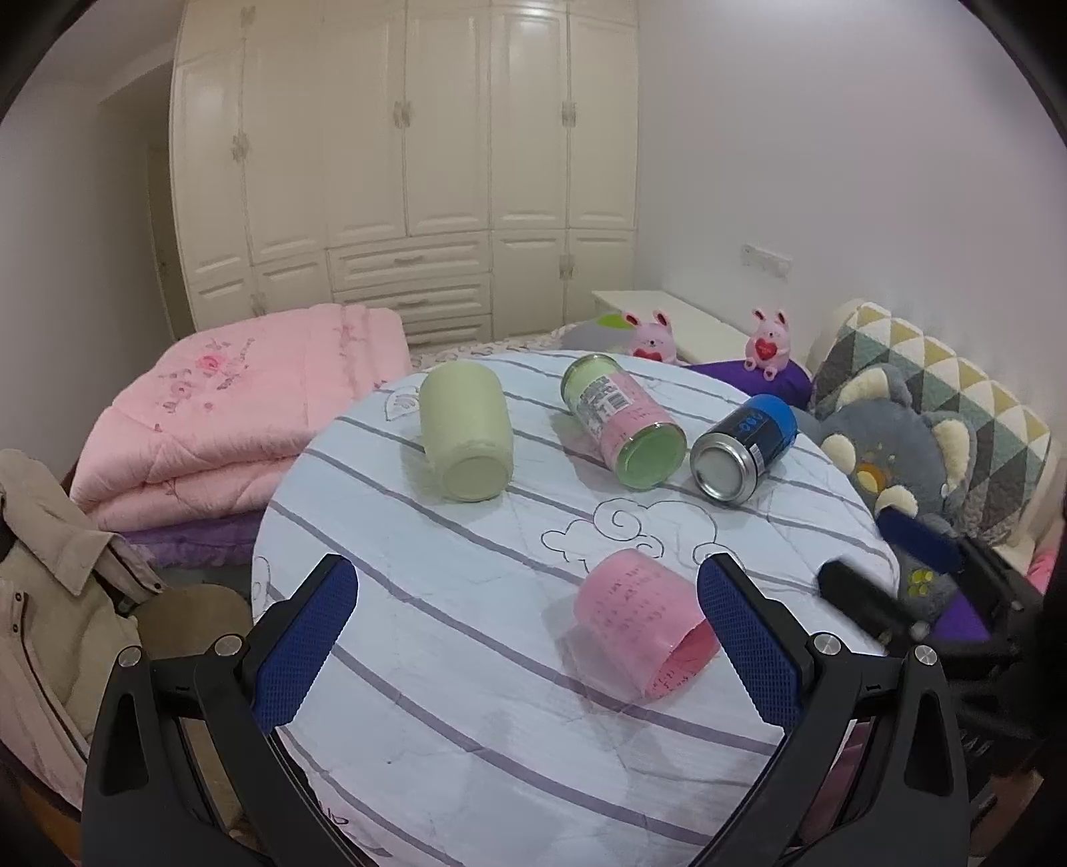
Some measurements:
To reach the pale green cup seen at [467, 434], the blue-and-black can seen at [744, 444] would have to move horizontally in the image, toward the left.
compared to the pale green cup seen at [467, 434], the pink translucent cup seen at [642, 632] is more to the right in this shot.
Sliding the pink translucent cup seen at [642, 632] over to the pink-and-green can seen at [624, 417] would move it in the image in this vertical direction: up.
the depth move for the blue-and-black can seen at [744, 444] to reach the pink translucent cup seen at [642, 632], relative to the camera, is closer
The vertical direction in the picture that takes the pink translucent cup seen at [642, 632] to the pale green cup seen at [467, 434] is up.
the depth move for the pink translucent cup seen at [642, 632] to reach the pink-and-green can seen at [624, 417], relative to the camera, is farther
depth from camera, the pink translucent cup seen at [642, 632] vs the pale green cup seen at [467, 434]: closer
